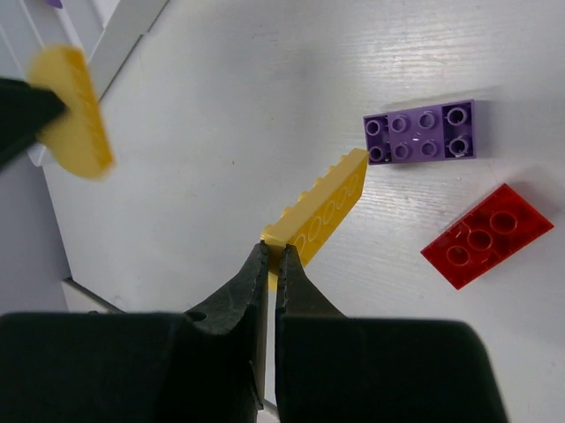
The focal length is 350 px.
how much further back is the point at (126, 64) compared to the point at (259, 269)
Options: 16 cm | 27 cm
27 cm
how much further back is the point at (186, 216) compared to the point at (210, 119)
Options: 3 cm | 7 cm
7 cm
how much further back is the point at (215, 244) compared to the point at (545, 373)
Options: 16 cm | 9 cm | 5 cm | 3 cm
16 cm
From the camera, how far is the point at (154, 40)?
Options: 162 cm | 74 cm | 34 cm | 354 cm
34 cm
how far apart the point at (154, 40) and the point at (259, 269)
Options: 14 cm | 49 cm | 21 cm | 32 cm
32 cm
